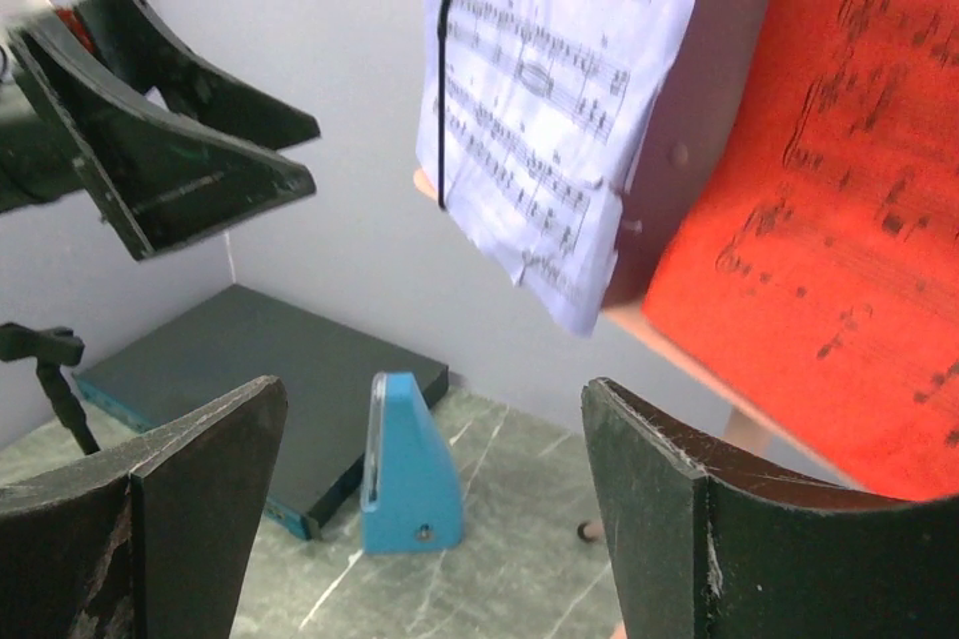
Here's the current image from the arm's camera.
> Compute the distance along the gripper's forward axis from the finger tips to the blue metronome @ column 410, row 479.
16.2 centimeters
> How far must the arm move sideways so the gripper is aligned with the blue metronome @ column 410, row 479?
left 3.9 centimeters
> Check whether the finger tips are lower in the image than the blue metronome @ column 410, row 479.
no
